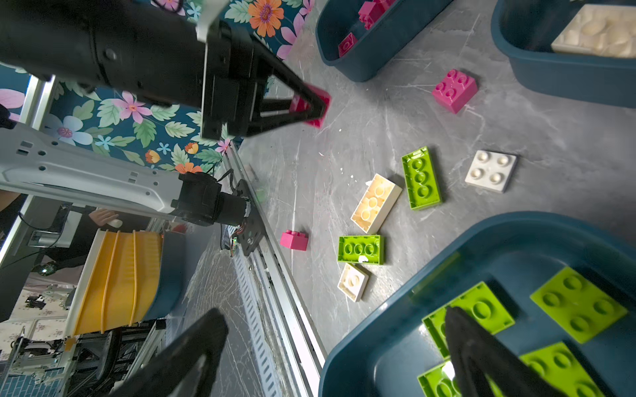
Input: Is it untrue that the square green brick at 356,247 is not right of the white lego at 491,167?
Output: no
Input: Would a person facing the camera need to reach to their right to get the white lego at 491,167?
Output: no
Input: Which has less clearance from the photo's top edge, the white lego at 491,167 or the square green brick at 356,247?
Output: the white lego
